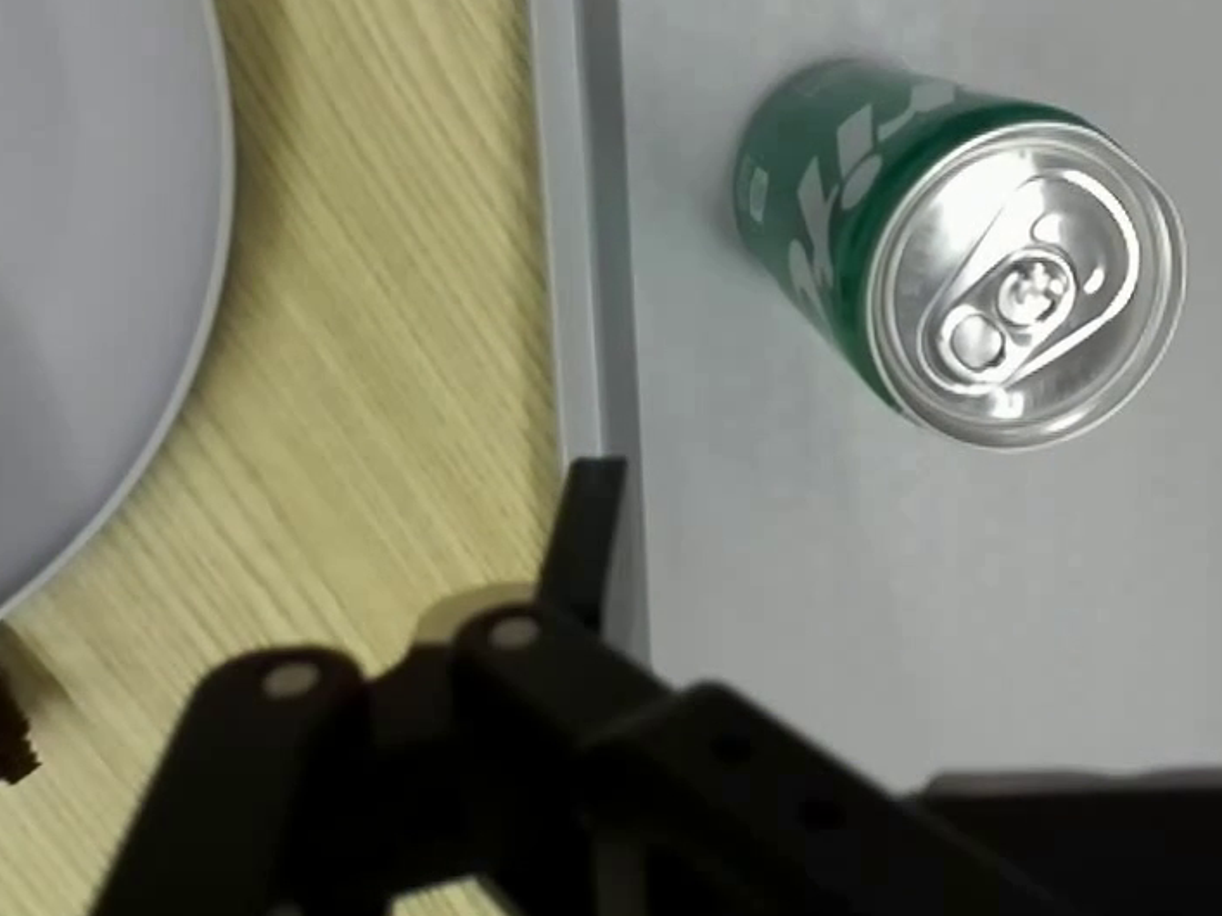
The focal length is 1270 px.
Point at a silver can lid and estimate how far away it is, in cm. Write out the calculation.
Position in the image: (1025, 284)
Endpoints: (903, 409), (1142, 171)
Apparent span = sqrt((1142 - 903)^2 + (409 - 171)^2) = 337 px
Physical span: about 5.2 cm
Distance from the camera = focal length * physical span / apparent span = 1270 * 5.2 / 337 = 19.6 cm
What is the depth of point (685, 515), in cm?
31.6
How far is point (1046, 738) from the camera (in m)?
0.360
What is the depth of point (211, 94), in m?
0.263
